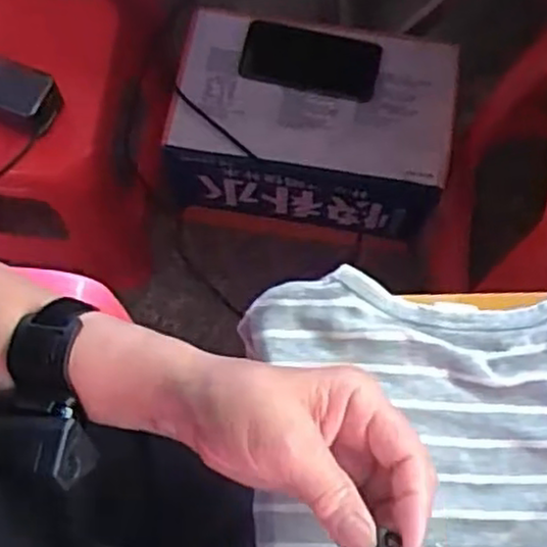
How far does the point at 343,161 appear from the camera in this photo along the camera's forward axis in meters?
0.84

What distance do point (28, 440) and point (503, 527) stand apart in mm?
252

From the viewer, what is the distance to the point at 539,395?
0.41 m

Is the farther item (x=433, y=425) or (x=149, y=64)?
(x=149, y=64)

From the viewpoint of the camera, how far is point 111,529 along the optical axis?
1.468 ft

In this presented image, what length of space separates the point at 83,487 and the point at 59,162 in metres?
0.44

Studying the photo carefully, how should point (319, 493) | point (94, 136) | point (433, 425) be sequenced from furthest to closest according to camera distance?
point (94, 136)
point (433, 425)
point (319, 493)

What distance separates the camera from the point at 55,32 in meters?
0.85

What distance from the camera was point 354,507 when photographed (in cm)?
32.7

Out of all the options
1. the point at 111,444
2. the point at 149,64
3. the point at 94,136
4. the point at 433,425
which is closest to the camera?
the point at 433,425

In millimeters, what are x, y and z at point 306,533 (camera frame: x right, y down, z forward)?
(18, 140, 392)

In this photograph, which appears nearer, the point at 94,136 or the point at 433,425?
the point at 433,425

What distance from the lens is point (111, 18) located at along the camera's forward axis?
0.81 metres

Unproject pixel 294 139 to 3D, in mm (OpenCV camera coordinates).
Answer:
(24, -155, 855)

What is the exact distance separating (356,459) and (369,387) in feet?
0.12

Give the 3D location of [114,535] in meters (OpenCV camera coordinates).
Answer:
(-0.098, 0.162, 0.448)

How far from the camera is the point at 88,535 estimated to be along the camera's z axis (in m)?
0.44

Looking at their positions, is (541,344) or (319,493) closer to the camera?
(319,493)

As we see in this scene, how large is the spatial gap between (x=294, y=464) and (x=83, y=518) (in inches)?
6.98

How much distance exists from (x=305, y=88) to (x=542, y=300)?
526mm

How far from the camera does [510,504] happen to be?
1.295ft

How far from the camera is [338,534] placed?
1.072 ft

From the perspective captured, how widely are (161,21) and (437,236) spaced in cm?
44.5
